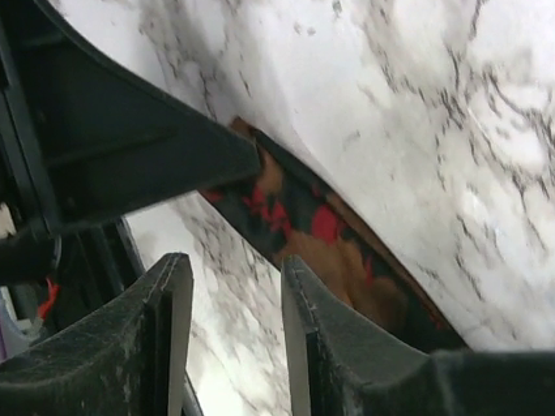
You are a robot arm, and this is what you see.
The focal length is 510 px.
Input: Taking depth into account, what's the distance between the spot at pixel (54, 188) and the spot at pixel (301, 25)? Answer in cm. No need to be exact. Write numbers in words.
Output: twelve centimetres
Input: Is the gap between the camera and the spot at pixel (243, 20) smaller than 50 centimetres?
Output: yes
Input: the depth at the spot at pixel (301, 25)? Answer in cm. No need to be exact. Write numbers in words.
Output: twenty-two centimetres
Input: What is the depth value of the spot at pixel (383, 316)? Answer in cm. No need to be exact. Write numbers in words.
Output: nineteen centimetres
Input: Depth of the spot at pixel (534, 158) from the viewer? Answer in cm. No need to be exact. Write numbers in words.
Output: sixteen centimetres
